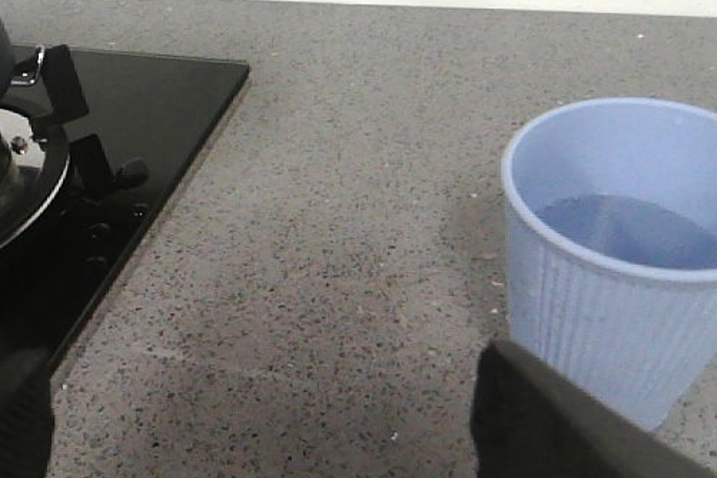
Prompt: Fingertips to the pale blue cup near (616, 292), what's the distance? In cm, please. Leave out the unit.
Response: 12.1

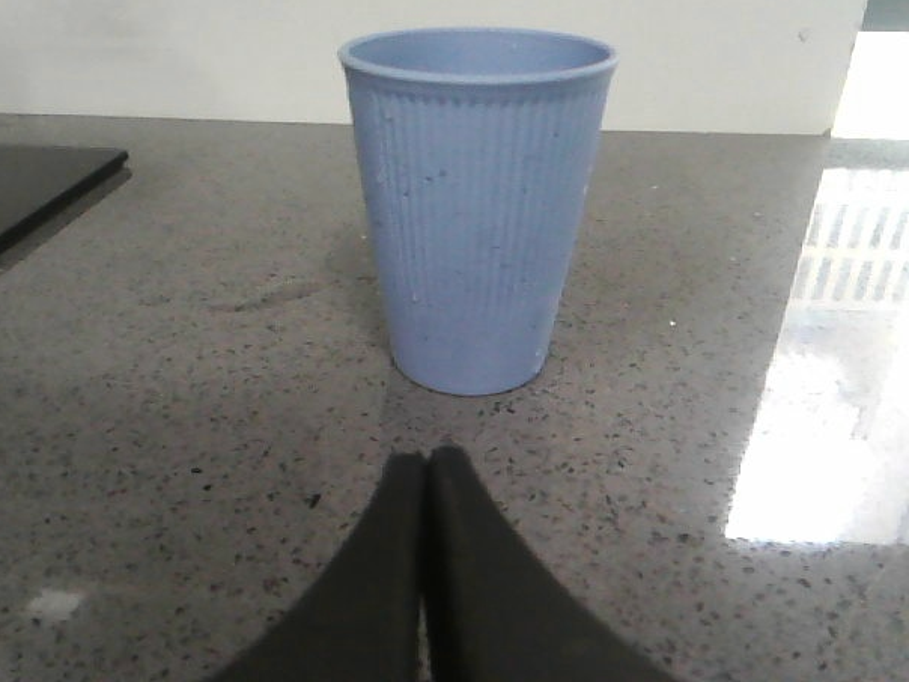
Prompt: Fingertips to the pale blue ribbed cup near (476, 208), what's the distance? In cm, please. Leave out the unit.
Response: 10.9

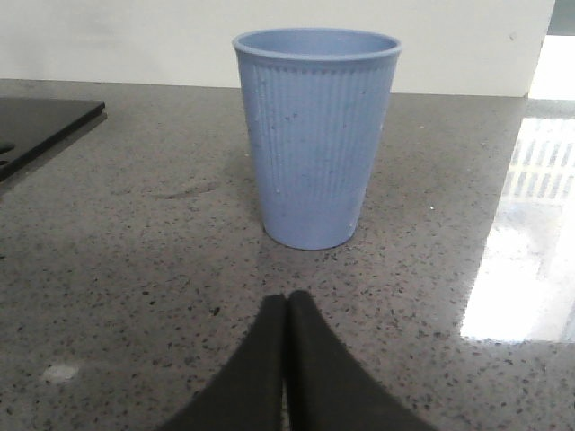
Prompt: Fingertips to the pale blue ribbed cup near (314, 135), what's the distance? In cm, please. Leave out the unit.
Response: 11.0

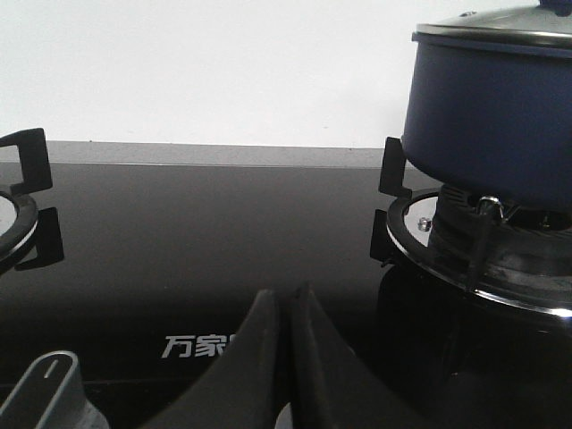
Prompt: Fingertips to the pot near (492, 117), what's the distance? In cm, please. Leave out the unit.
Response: 18.2

